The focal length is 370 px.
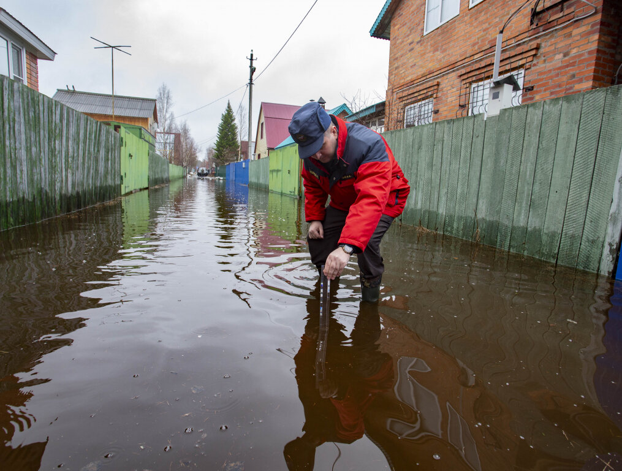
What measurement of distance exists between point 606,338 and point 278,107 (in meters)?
36.9

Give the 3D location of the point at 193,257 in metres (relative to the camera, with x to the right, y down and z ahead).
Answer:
(-1.36, 0.25, 4.30)

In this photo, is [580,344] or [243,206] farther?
[243,206]

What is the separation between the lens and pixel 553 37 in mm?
6742

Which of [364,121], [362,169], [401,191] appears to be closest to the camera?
[362,169]

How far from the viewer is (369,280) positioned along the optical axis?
2.91 metres

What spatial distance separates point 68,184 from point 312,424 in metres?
7.43

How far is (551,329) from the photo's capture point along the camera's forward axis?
2.60 m

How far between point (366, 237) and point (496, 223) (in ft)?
12.6

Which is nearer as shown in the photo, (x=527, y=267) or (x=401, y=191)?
(x=401, y=191)

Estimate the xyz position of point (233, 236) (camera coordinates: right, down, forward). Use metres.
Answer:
(-1.22, 0.01, 5.86)

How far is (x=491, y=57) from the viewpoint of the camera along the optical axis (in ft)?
26.8

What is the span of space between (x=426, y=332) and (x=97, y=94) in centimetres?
4361

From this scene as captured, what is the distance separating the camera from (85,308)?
8.78 feet

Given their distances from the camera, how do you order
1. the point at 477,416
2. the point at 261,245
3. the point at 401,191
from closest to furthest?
the point at 477,416
the point at 401,191
the point at 261,245

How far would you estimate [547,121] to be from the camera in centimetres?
454

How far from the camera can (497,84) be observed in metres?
5.31

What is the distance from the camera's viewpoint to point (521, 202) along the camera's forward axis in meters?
4.86

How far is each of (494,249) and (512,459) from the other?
425 centimetres

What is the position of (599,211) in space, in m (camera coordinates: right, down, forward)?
(3.04, -0.25, 3.91)

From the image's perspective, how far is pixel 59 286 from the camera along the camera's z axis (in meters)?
3.09

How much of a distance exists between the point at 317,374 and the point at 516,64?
26.5 feet

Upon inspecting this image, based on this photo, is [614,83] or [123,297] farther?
[614,83]
